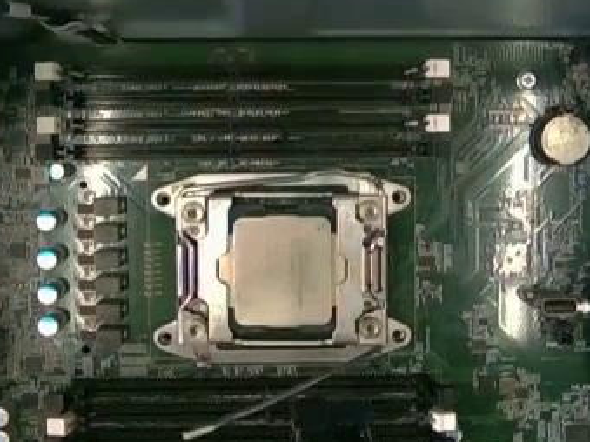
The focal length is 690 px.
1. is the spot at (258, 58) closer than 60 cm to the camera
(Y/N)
Y
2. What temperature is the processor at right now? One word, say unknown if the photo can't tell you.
Unknown
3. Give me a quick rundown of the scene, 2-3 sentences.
Overhead view of a green circuit board with a square metal-topped chip held in a silver frame near the middle. Long dark memory slots run above and below it, and a thin metal lever sticks out toward the bottom. There's a round coin-style battery at the upper right and a column of small round capacitors on the left.
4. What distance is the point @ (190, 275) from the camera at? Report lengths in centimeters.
Approx. 27.4 cm
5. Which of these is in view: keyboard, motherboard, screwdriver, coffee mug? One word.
Motherboard
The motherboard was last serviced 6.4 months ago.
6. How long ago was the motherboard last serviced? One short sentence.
It was last serviced 6.4 months ago.
